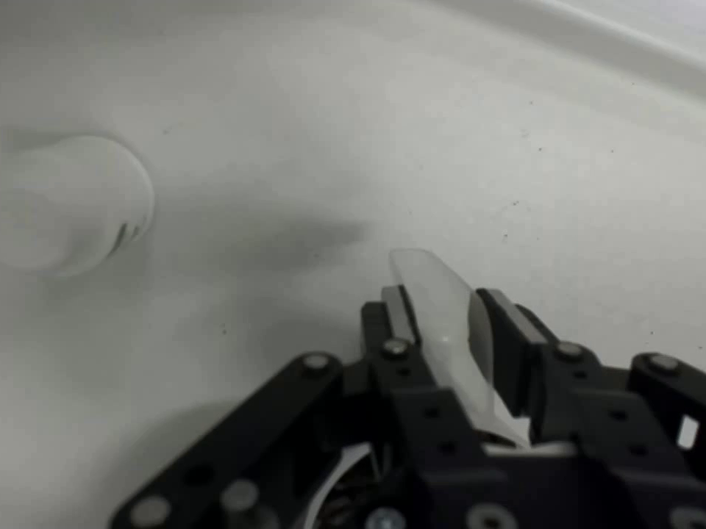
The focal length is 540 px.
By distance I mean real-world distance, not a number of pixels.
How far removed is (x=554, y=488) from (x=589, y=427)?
1.3 cm

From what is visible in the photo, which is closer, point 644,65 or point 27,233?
point 27,233

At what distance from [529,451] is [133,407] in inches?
6.99

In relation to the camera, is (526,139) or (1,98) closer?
(1,98)

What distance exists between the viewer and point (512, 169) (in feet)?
0.778

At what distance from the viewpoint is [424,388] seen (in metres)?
0.106

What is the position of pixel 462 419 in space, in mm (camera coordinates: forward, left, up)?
(96, -19, -28)

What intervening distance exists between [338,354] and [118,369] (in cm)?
9.2

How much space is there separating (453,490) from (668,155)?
23.0cm

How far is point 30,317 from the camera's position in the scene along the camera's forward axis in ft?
0.691

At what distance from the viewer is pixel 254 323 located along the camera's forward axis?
227mm

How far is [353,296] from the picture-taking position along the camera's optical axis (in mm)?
233

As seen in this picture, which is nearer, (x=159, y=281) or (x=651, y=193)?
(x=159, y=281)

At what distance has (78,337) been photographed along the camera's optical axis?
21.5 centimetres

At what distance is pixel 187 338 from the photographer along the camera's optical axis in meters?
0.223

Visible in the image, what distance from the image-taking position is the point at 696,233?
0.847 ft

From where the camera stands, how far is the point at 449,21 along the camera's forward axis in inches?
8.74

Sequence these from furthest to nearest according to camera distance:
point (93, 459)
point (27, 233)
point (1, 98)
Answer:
1. point (93, 459)
2. point (1, 98)
3. point (27, 233)

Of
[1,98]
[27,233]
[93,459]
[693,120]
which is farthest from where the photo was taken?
[693,120]

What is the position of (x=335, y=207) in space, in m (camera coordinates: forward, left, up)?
(0.226, 0.007, 0.024)

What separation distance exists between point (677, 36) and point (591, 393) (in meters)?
0.206

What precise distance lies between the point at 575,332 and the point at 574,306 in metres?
0.013

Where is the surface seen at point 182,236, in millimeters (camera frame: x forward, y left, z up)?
(216, 69, 11)
